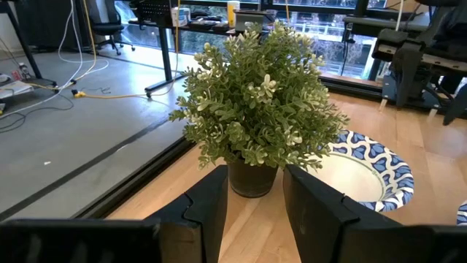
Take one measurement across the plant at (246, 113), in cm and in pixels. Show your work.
True span ~ 15.3 cm
Edge pixels: (190, 140), (319, 78)
Apparent span = sqrt((319 - 190)**2 + (140 - 78)**2) = 143 px
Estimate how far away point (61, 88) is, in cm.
266.8
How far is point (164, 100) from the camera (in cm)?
254.0
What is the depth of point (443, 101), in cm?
58.0
